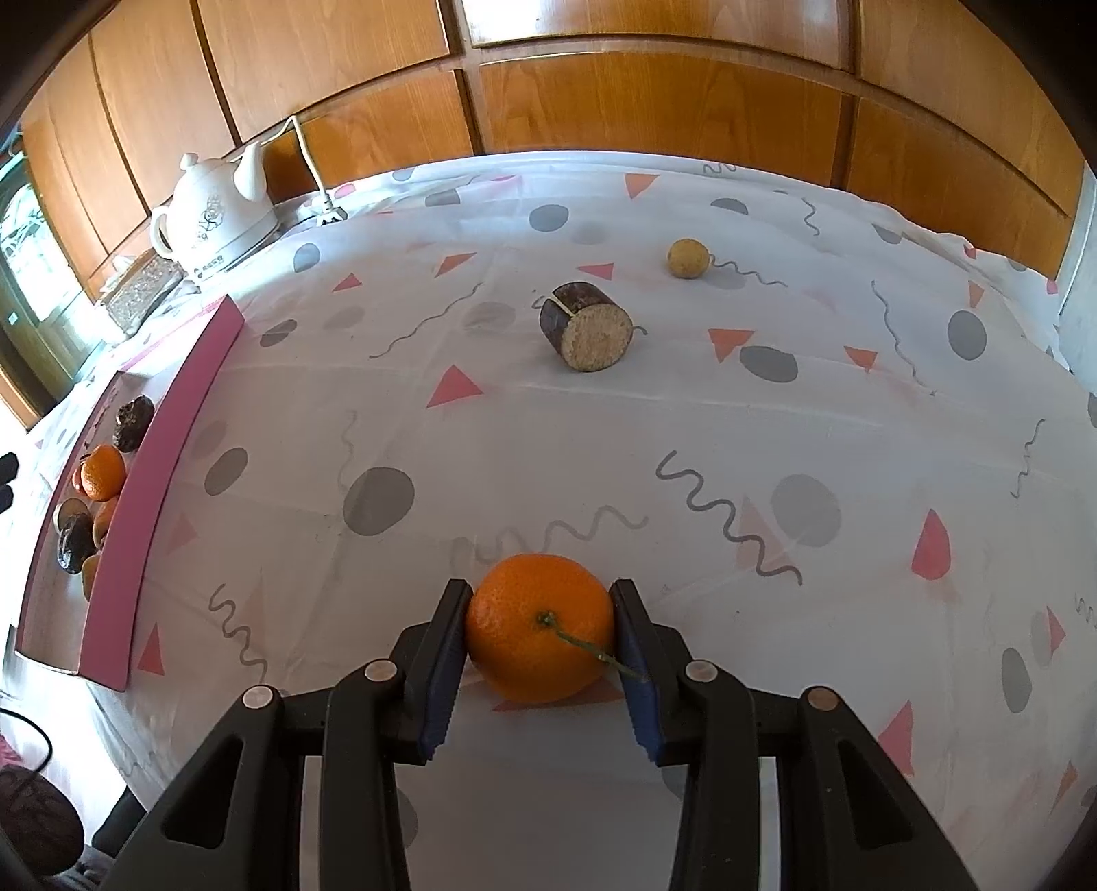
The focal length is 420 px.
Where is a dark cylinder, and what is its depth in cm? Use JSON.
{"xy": [585, 326], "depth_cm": 16.7}
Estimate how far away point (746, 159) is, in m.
0.290
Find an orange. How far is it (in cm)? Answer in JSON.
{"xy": [540, 629], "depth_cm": 9.4}
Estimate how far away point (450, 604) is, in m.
0.102
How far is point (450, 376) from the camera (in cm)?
19.4
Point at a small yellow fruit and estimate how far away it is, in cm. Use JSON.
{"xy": [688, 258], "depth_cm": 21.5}
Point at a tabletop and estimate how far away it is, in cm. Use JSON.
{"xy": [686, 446], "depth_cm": 15.7}
